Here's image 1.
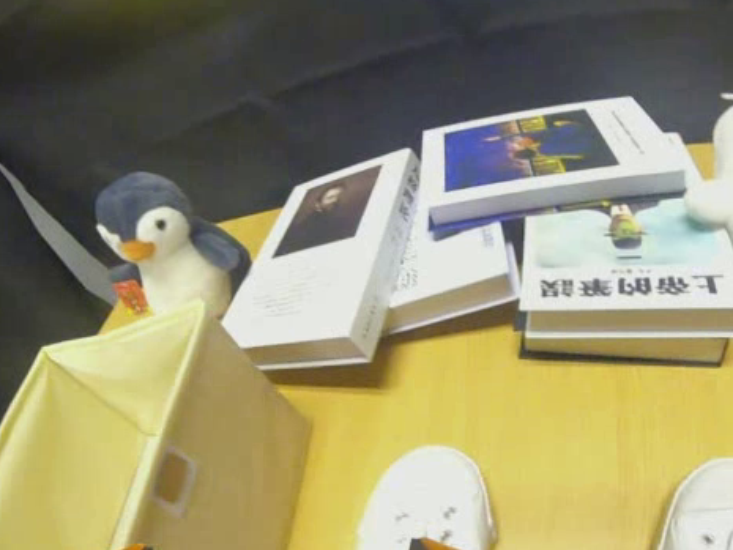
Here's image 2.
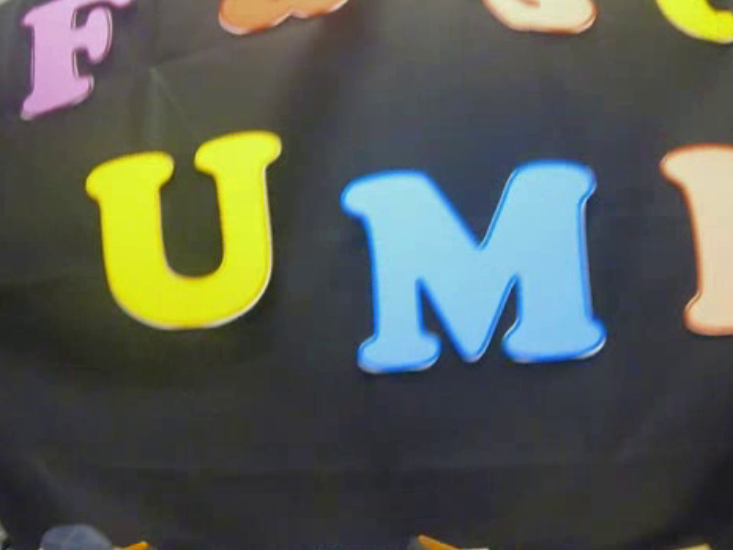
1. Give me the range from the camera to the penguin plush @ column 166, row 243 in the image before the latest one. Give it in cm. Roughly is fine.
Somewhere near 50 cm.
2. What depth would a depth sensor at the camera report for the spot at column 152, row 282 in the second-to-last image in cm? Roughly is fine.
It's roughly 54 cm from the lens.
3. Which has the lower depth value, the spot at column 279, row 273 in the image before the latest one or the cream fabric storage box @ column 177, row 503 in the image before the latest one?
The closer one is the cream fabric storage box @ column 177, row 503 in the image before the latest one.
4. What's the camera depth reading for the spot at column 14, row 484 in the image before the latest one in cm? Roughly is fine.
30 cm from the camera.
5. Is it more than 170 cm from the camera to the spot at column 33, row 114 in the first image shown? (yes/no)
No.
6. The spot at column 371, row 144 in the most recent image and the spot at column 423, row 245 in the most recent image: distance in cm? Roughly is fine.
Around 19 cm, point to point.
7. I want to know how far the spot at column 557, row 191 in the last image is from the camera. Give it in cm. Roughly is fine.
About 69 cm.
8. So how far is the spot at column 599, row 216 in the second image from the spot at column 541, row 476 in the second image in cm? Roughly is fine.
It's about 44 cm.
